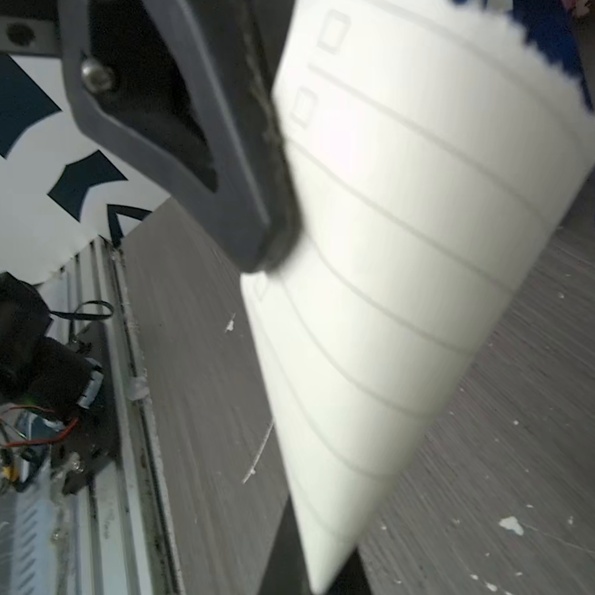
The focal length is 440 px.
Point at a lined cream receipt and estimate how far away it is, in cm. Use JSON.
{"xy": [445, 138], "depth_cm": 5.0}
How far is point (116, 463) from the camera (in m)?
0.39
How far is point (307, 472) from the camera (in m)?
0.06
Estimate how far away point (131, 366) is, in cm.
46.4
